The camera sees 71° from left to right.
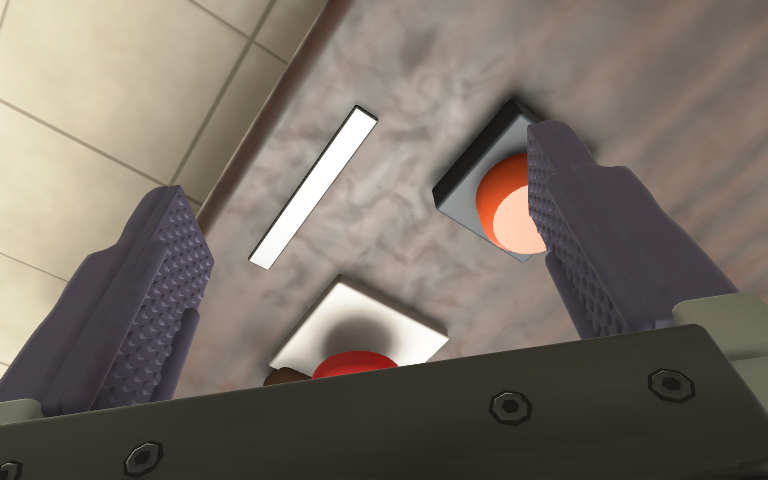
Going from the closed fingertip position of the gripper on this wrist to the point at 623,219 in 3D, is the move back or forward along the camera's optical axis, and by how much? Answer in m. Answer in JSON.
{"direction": "back", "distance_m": 0.053}

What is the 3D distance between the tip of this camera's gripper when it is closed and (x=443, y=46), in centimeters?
23.3

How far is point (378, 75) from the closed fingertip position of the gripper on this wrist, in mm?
229

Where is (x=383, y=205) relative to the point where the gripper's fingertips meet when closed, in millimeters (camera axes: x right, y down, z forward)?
(6, -15, 264)

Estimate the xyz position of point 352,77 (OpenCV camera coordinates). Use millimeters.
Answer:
(-21, -109, 359)

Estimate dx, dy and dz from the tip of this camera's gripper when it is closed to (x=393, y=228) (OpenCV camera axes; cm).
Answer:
(1.4, 0.3, 27.7)

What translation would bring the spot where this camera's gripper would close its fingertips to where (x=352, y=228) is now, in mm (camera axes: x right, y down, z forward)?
(-18, 3, 275)

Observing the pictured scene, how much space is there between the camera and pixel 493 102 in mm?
373

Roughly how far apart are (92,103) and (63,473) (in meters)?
1.231

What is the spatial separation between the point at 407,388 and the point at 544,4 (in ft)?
1.098

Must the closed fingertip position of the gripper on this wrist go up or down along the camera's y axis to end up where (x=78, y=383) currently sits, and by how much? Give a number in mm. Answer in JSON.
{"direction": "down", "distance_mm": 36}

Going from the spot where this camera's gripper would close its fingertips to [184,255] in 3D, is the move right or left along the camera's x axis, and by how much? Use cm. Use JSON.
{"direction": "left", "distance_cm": 4.6}

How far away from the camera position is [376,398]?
0.212 feet

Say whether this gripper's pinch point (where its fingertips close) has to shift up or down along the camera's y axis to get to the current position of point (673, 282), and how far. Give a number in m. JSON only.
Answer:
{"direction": "down", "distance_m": 0.019}

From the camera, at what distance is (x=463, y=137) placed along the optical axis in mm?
387

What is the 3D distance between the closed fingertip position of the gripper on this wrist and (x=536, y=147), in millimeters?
50

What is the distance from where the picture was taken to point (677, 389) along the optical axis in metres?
0.058

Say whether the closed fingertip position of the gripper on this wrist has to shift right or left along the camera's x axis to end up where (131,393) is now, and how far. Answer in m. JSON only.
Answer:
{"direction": "left", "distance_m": 0.044}

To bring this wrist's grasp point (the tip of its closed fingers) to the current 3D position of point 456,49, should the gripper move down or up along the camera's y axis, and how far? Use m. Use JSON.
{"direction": "up", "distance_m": 0.113}

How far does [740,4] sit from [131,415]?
41.6 cm
